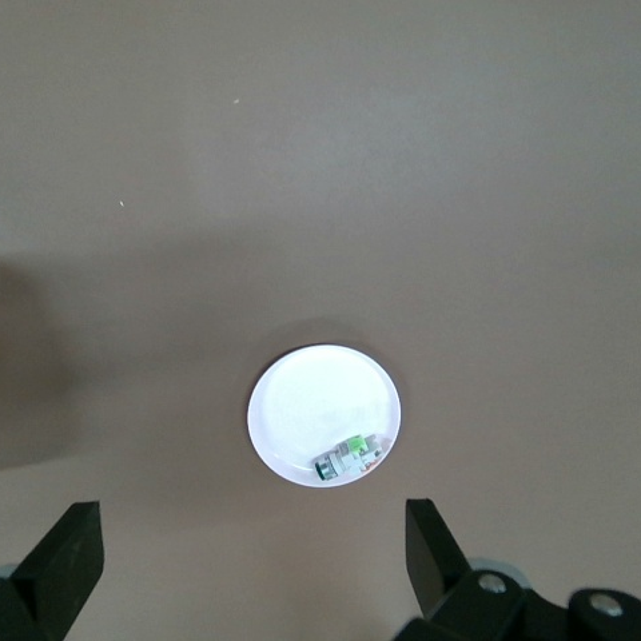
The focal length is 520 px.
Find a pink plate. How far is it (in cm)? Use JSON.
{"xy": [317, 401], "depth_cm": 63.2}
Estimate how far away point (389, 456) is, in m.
0.658
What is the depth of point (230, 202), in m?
0.578
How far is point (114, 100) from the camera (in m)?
0.549
